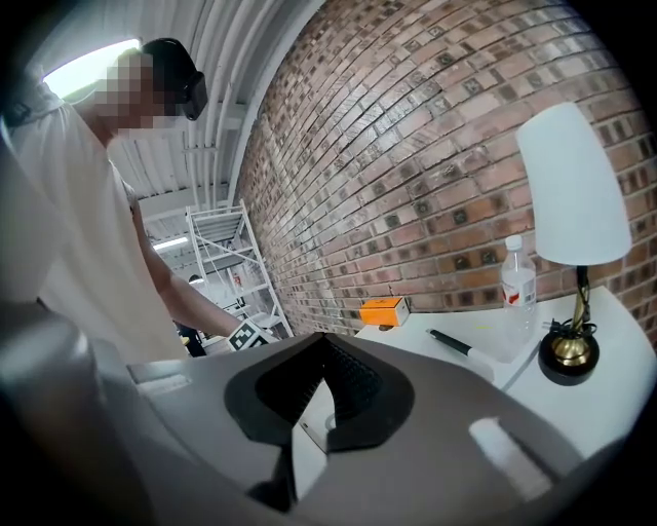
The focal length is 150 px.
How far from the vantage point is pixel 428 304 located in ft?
1.548

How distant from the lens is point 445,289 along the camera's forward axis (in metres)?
0.421

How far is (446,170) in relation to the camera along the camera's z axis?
0.337 meters

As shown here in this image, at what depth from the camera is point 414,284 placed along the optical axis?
0.502 meters

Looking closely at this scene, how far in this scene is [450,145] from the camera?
0.303 meters

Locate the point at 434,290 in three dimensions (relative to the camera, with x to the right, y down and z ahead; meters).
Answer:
(0.350, 0.108, 0.449)

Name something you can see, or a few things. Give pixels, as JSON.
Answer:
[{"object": "black pen", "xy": [453, 342]}, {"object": "water bottle", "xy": [516, 276]}, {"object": "orange block", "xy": [383, 308]}, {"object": "lamp", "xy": [571, 194]}]

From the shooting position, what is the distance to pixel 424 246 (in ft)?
1.461

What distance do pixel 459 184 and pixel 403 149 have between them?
201 mm

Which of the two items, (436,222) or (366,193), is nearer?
(436,222)

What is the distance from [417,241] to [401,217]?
0.096 m

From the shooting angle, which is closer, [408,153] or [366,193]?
[408,153]

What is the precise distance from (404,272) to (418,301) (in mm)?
117

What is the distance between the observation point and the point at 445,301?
0.426 meters

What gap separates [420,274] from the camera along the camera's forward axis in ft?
1.568

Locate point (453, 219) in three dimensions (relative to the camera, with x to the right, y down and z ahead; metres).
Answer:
(0.350, -0.108, 0.362)

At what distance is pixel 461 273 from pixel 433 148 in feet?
1.228
